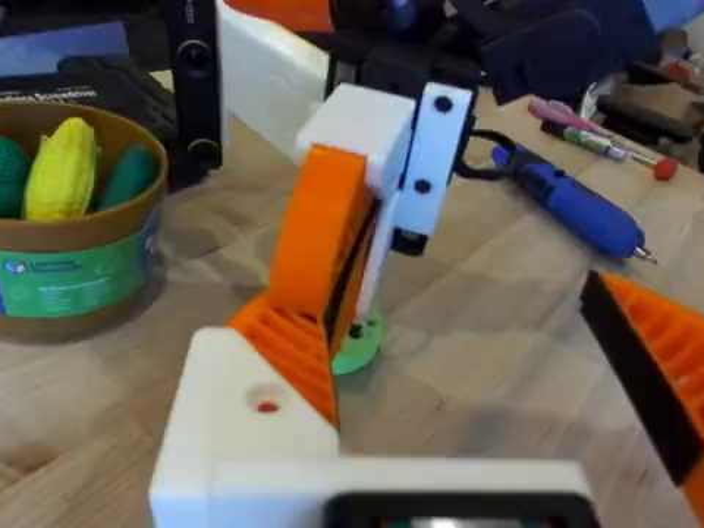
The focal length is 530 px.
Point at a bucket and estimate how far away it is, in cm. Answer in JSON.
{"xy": [44, 279], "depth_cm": 28.5}
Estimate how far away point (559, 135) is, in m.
0.800
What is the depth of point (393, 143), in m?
0.186
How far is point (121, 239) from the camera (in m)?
0.296
